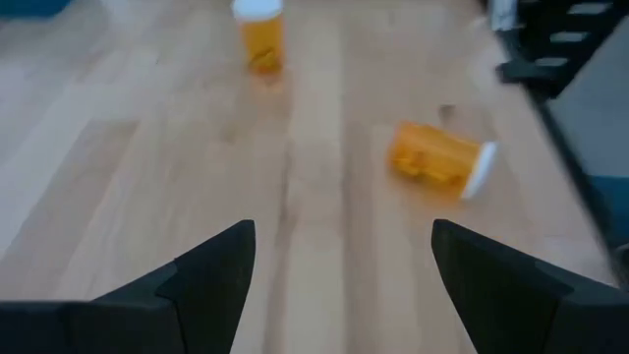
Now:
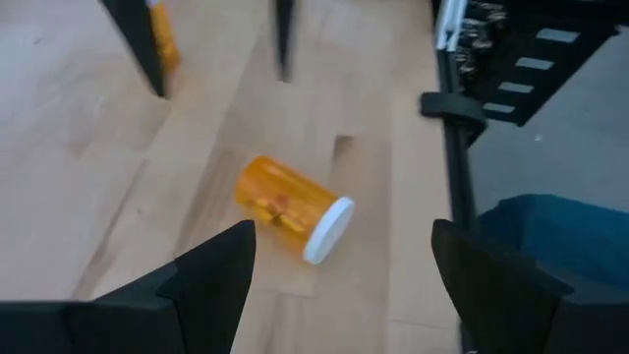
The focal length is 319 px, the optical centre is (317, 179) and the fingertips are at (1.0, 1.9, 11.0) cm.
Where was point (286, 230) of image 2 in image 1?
[431, 180]
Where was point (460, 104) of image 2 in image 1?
[532, 68]
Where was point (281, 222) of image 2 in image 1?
[426, 175]
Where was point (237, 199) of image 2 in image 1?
[386, 160]
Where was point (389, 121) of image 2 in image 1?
[476, 89]
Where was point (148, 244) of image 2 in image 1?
[320, 204]
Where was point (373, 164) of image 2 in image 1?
[477, 123]
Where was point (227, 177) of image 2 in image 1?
[362, 146]
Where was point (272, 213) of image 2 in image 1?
[417, 169]
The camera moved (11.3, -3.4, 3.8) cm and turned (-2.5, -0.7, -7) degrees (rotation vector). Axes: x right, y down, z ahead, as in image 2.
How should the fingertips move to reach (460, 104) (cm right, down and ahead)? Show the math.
Match in image 1: (532, 68)
Lens distortion: small
Corrected for the turn = (532, 68) rotated by (2.5, 0.7, 7) degrees = (554, 79)
Disparity in x = 554 − 460 = 94 px
Pixels from centre = 554 − 317 = 237 px
Depth = (focal length × move right − pixels from centre × move ahead) / disparity = (319 × 11.3 − 237 × 3.8) / 94 = (3604.7 − 900.6) / 94 = 2704.1 / 94 = 28.8 cm
Right of the camera = (x − centre x) × depth / focal length = (460 − 317) × 28.8 / 319 = 12.9 cm
Down from the camera = (y − centre y) × depth / focal length = (104 − 179) × 28.8 / 319 = -6.8 cm
Offset = (right, down, depth) − fingertips = (12.9, -6.8, 28.8) − (1.0, 1.9, 11.0) = (11.9, -8.7, 17.8) cm
Between the fingers? no
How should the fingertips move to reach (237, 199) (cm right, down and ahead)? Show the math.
Match in image 1: (386, 160)
Lens distortion: small
Corrected for the turn = (386, 160) rotated by (2.5, 0.7, 7) degrees = (393, 155)
Disparity in x = 393 − 237 = 156 px
Pixels from centre = 393 − 317 = 76 px
Depth = (focal length × move right − pixels from centre × move ahead) / disparity = (319 × 11.3 − 76 × 3.8) / 156 = (3604.7 − 288.8) / 156 = 3315.9 / 156 = 21.3 cm
Right of the camera = (x − centre x) × depth / focal length = (237 − 317) × 21.3 / 319 = -5.3 cm
Down from the camera = (y − centre y) × depth / focal length = (199 − 179) × 21.3 / 319 = 1.3 cm
Offset = (right, down, depth) − fingertips = (-5.3, 1.3, 21.3) − (1.0, 1.9, 11.0) = (-6.3, -0.6, 10.3) cm
Between the fingers? no
